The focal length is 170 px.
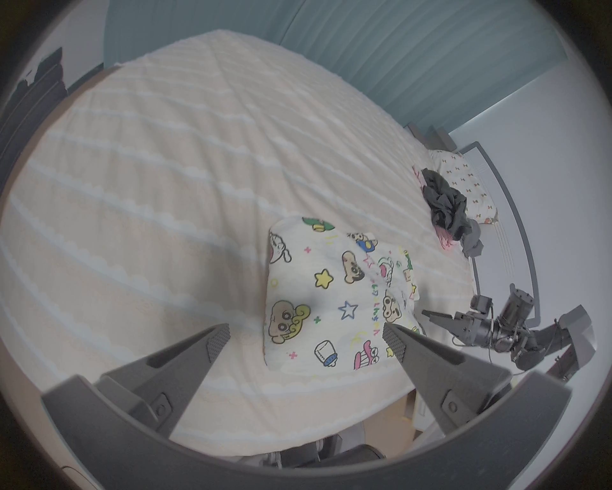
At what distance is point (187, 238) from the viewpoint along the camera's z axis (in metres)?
0.17

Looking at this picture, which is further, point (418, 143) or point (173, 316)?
point (418, 143)

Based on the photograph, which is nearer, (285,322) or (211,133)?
(285,322)

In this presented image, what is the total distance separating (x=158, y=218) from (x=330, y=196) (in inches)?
10.62

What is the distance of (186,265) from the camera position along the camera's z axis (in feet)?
0.52

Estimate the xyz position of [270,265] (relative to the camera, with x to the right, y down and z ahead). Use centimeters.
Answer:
(-4.0, 2.4, 18.8)

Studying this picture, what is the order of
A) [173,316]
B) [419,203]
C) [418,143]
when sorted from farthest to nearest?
[418,143], [419,203], [173,316]

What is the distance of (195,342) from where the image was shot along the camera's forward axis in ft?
0.20

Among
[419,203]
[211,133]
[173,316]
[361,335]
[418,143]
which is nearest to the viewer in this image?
[173,316]

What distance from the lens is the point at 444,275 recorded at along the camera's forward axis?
49.5 centimetres

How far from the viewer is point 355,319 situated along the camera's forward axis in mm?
188

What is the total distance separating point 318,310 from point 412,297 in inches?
9.17

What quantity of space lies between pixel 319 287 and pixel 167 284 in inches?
6.59

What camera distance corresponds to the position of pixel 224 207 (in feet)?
0.65

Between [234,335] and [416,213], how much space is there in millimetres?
606

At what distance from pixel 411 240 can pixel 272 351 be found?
0.44 m

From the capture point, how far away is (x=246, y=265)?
0.19 metres

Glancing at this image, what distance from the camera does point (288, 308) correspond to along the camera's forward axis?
6.57 inches

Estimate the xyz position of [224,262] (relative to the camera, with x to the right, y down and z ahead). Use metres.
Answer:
(-0.093, 0.020, 0.178)

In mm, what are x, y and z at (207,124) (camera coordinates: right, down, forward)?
(-168, -207, 219)

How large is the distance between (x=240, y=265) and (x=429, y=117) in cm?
201.7

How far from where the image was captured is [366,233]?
1.021 ft

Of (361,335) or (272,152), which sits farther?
(272,152)
